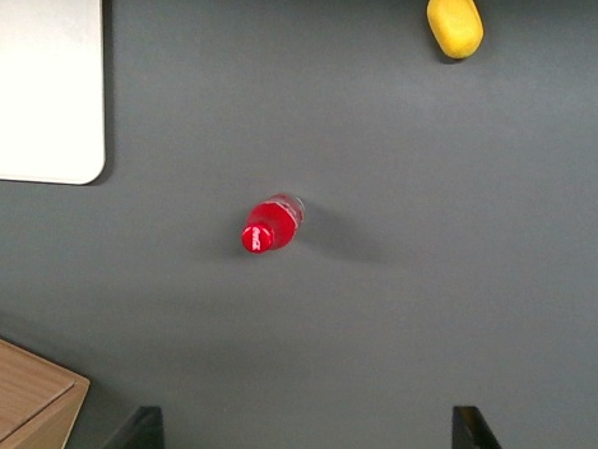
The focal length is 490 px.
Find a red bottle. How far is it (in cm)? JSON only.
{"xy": [274, 220], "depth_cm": 47.6}
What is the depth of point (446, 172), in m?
0.617
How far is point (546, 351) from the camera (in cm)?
65.8
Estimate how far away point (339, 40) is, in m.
0.590
